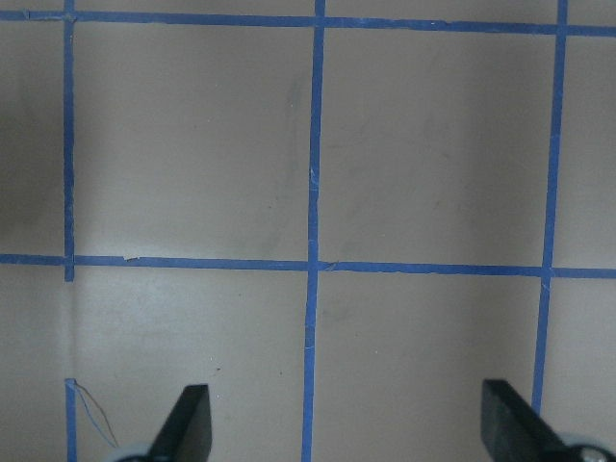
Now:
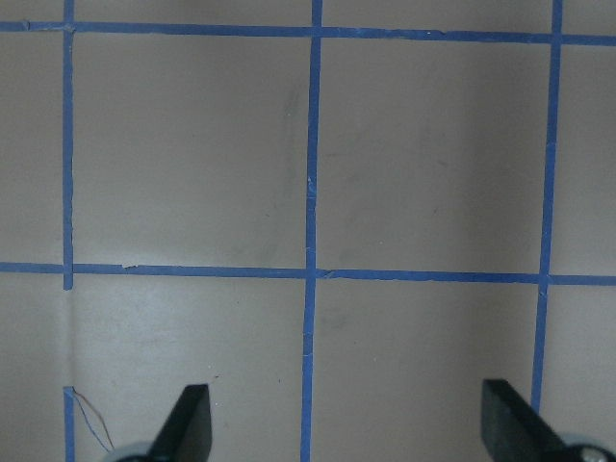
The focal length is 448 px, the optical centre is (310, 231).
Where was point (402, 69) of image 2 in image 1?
[406, 60]
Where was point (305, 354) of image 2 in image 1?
[307, 347]
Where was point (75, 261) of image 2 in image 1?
[76, 253]
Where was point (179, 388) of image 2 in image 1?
[180, 382]
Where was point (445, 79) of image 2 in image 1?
[449, 70]
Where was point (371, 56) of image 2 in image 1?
[374, 46]
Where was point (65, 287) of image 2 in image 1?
[67, 279]
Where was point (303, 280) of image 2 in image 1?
[305, 272]
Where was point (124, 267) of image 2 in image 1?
[126, 259]
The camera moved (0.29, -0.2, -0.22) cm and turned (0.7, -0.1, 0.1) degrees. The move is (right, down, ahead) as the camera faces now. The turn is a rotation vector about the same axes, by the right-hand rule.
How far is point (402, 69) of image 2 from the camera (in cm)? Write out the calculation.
Match in image 1: (406, 60)
Lens distortion: small
Without the rotation = (406, 60) rotated by (-0.7, 0.1, -0.1) degrees = (406, 66)
Shift in x = 406 − 402 = 4 px, too small to triangulate
Depth by eye ≈ 44.1 cm
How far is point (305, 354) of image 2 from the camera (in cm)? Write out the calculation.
Match in image 1: (307, 347)
Lens distortion: small
Without the rotation = (307, 347) rotated by (-0.7, 0.1, -0.1) degrees = (308, 353)
Shift in x = 308 − 305 = 3 px, too small to triangulate
Depth by eye ≈ 46.2 cm
